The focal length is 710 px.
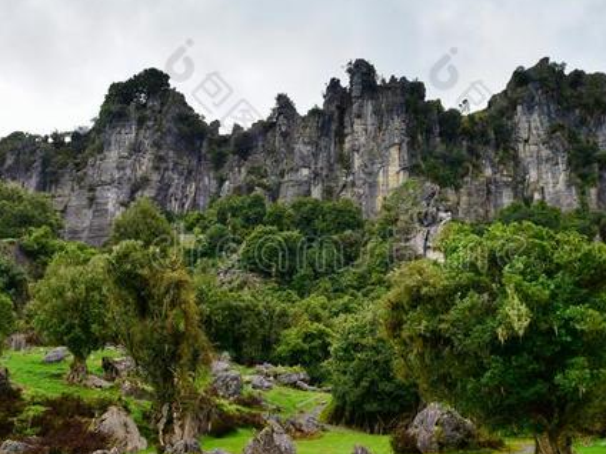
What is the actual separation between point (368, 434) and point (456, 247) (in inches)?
1007

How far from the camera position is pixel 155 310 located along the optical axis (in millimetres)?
38059

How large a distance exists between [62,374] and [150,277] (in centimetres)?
1827

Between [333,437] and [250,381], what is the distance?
16294mm

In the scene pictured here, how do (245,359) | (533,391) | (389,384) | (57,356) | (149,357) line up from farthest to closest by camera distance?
(245,359)
(57,356)
(389,384)
(149,357)
(533,391)

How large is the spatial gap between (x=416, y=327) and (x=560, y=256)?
233 inches

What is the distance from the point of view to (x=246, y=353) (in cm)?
7686

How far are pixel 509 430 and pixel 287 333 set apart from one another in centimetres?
5414

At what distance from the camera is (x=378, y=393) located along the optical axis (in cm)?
4880

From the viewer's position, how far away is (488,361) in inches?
933

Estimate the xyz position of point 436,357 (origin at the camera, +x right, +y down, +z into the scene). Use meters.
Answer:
(4.72, 4.63, 24.67)

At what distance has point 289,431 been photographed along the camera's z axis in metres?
44.5

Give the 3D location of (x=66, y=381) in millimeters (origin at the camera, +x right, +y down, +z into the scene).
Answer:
(-15944, 10506, 49084)

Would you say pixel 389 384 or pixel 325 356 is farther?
pixel 325 356

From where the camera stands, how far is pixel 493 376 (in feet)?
76.9

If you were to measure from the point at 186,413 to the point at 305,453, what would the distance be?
265 inches

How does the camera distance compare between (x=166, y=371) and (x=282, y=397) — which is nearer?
(x=166, y=371)

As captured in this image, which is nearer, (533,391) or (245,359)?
(533,391)

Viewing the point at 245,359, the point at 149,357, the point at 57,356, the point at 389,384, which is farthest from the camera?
the point at 245,359

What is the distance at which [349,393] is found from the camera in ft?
160

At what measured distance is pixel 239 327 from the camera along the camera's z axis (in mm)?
76503

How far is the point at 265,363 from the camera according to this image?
75381 mm

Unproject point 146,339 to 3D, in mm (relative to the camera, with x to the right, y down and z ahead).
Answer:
(-8194, 5909, 37856)
